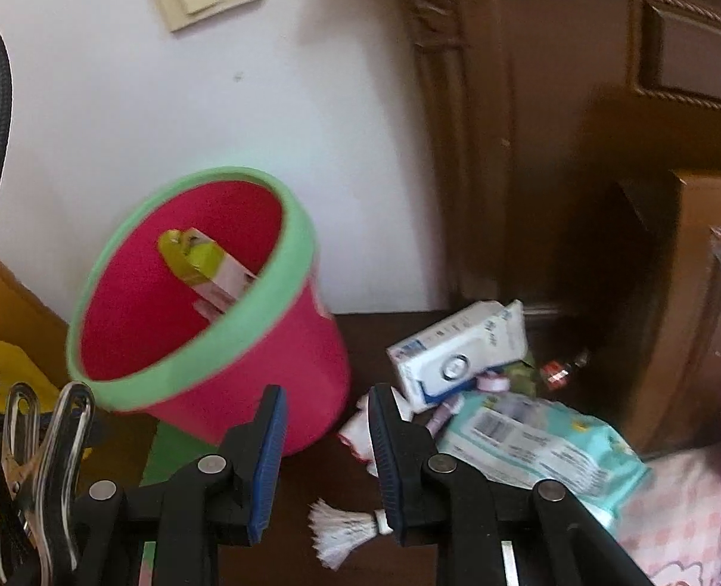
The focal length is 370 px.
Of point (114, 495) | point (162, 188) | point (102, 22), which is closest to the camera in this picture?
point (114, 495)

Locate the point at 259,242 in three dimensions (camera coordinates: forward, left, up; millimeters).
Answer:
(375, 105, 53)

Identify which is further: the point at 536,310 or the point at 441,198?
the point at 536,310

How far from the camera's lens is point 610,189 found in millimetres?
268

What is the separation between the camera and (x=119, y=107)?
0.260 metres

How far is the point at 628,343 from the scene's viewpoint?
0.263 m

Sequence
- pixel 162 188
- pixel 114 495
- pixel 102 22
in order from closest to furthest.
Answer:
1. pixel 114 495
2. pixel 102 22
3. pixel 162 188

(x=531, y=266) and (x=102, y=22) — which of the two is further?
(x=531, y=266)

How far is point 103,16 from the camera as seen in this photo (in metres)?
0.184

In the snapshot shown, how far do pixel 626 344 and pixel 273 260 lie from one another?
305 millimetres

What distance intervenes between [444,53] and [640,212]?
0.194 meters

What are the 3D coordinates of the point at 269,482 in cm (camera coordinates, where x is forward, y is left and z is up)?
(8.2, 2.2, -4.8)

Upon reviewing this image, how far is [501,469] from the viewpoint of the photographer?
0.923ft

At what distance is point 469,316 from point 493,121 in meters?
0.210

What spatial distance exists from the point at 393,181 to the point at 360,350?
0.736 ft

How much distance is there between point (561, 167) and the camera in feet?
0.859

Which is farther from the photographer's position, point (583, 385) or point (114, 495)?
point (583, 385)

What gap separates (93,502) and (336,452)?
1.161 ft

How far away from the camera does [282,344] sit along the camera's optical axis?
0.257 m

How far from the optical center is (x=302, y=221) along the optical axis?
262mm

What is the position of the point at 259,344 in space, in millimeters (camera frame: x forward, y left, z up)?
(233, 65, -33)

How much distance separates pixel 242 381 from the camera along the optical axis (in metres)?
0.239

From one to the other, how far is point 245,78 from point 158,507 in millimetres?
296
